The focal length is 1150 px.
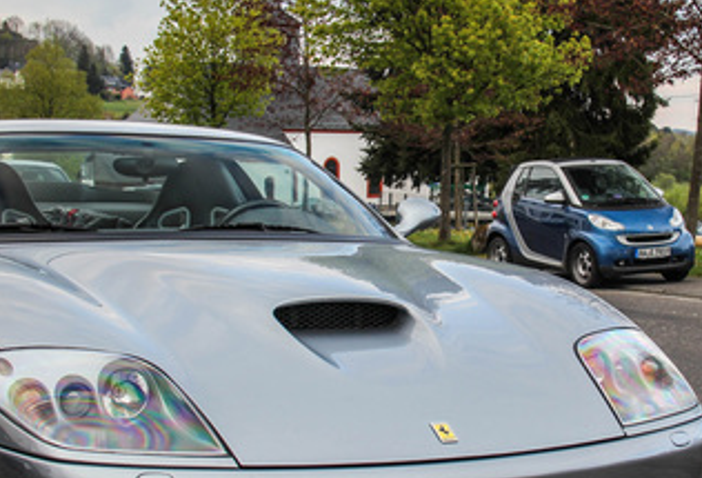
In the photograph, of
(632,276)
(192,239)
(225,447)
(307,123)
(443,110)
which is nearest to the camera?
(225,447)

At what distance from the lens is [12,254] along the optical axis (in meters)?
3.33

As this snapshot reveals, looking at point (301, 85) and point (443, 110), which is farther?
point (301, 85)

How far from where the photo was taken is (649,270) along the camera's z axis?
580 inches

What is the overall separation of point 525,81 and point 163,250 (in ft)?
75.4

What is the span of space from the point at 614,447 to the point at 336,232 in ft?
5.24

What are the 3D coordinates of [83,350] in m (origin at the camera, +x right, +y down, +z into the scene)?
(-0.59, 0.24, 2.55)

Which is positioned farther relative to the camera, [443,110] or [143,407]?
[443,110]

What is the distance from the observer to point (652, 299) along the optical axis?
12864 millimetres

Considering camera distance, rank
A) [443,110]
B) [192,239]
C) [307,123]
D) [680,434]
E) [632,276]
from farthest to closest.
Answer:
[307,123], [443,110], [632,276], [192,239], [680,434]

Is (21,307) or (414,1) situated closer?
(21,307)

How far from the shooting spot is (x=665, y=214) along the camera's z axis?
597 inches

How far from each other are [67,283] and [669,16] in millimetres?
17710

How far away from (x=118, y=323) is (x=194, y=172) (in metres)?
1.49

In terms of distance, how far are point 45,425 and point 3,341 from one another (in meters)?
0.31

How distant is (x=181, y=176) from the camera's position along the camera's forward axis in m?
4.09

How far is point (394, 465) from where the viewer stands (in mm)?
2417

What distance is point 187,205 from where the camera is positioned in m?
3.99

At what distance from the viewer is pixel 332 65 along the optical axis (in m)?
27.5

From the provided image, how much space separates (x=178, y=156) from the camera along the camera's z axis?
4199 millimetres

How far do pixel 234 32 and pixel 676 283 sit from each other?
2464 cm

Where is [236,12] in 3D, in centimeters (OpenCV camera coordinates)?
(-374, -743, 3796)

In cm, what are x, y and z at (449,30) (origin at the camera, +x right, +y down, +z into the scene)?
(211, -445, 2443)
